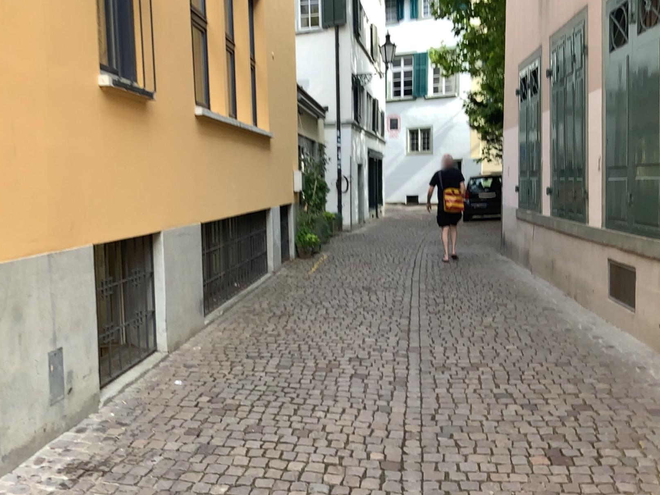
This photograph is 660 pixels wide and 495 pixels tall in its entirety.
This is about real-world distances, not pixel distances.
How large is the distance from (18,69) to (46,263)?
103 cm

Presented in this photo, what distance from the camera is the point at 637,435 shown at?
3.64 m

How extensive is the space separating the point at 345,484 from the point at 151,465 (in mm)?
984

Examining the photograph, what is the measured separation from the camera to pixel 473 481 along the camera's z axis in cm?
319

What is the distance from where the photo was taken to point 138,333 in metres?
4.85

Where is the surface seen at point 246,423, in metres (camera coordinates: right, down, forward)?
(-0.50, 1.04, 3.90)

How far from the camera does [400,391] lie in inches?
176

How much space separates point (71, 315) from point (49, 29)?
1.62 metres

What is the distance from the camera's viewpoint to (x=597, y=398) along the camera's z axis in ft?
13.9

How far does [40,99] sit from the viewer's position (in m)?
3.46

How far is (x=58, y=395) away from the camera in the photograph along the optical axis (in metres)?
3.64

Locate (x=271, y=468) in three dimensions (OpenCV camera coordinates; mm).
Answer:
(-296, 1109, 3299)

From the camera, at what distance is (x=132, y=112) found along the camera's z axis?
183 inches

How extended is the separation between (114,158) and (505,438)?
3002mm

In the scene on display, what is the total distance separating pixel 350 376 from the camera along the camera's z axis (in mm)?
4816

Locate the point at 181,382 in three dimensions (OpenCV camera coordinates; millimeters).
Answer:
(-1053, 962, 4641)
